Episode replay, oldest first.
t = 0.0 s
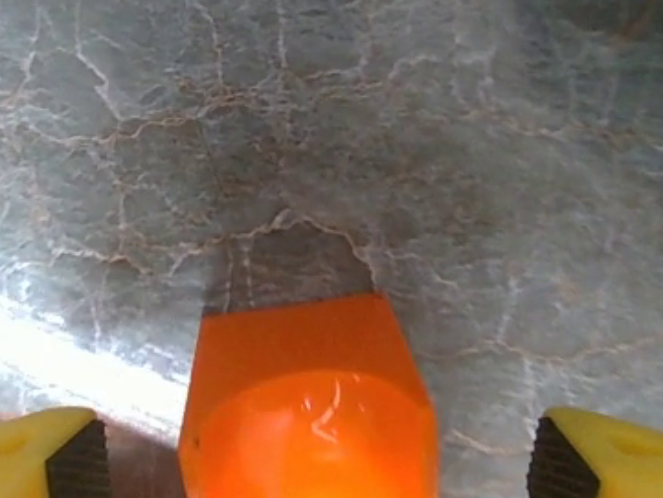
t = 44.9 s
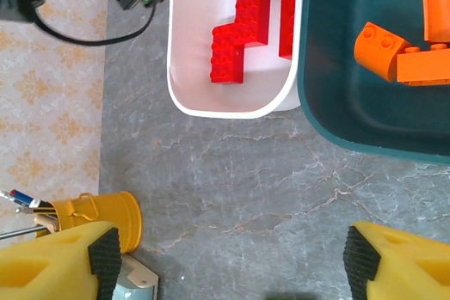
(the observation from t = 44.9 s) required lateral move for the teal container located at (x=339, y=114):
right
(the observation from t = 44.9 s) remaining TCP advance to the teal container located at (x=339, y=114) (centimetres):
16.4
